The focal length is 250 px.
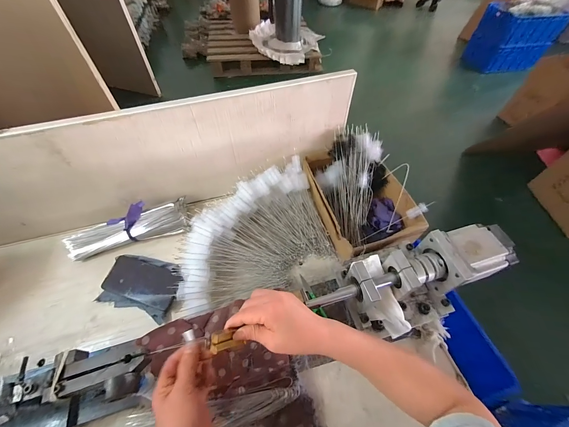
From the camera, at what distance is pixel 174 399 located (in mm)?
299

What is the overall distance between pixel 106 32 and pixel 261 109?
1.96 m

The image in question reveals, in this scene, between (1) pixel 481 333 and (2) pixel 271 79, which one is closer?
(1) pixel 481 333

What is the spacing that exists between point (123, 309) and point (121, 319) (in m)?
0.02

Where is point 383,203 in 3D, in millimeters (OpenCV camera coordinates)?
(246, -26, 616)

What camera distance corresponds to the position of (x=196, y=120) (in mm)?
493

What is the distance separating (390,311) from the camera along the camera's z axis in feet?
1.36

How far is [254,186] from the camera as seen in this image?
0.59 metres

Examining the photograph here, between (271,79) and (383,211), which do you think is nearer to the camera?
(383,211)

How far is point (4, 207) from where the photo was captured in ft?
1.71

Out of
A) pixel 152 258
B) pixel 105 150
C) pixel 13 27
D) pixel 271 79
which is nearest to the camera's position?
pixel 105 150

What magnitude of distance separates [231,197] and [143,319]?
309 millimetres

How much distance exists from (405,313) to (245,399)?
31.6 cm

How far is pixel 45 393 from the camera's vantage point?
0.987ft

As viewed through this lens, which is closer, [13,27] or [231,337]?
[231,337]

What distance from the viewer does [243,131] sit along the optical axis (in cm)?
54.4

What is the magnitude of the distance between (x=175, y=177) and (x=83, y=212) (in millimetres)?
245

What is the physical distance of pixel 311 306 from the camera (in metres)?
0.37

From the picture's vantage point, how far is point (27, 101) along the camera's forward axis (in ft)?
4.28

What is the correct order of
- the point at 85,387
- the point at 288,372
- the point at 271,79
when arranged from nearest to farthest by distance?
the point at 85,387 → the point at 288,372 → the point at 271,79

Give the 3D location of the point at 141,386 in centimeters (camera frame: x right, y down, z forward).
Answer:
(-19.0, 23.1, 33.0)

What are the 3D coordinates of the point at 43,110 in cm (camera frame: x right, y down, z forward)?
(-134.1, -57.4, 137.4)

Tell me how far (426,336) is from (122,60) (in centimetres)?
248.5
